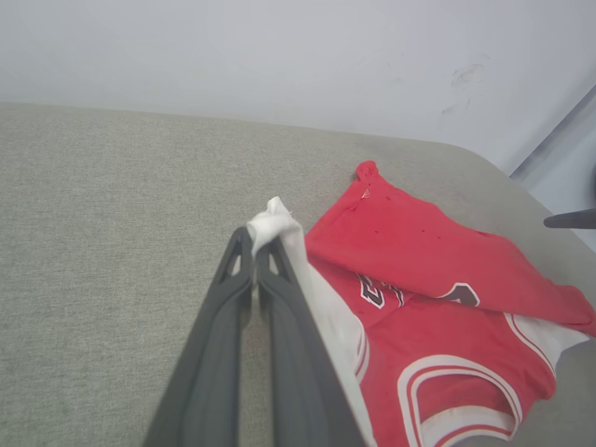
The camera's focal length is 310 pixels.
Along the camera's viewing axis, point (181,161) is 347 millimetres out.
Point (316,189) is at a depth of 387 millimetres.
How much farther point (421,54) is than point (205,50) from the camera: 160 millimetres.
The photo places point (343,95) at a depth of 700 millimetres.
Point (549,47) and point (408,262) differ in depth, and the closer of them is point (408,262).
